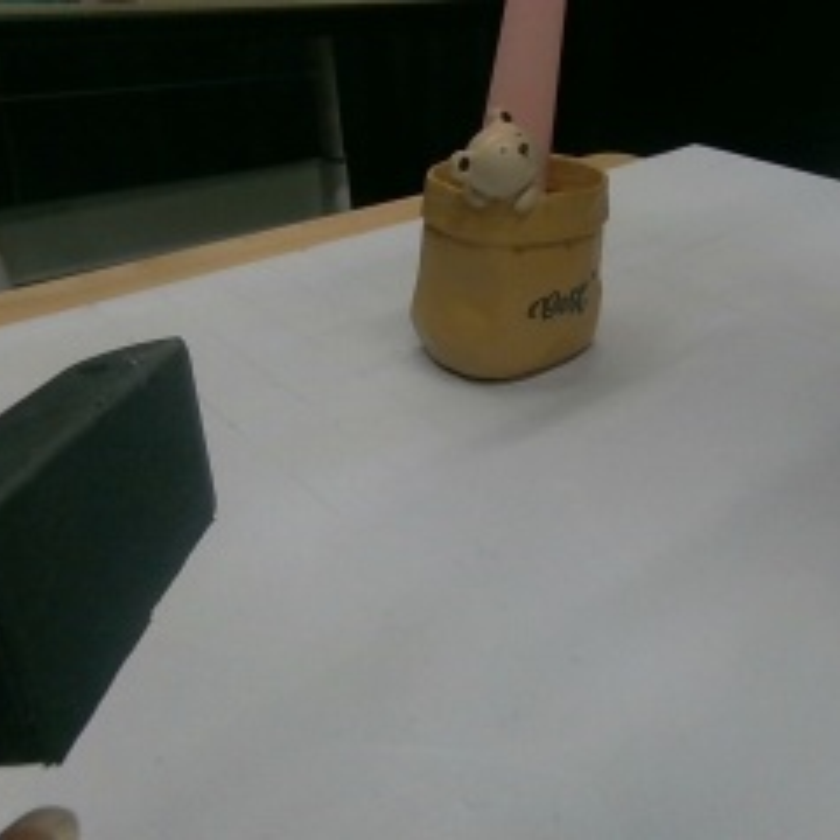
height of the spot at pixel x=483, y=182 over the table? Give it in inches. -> 3.4 inches
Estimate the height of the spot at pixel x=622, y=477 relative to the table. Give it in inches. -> 0.0 inches
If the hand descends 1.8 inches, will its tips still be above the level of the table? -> yes
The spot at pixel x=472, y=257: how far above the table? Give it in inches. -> 2.1 inches
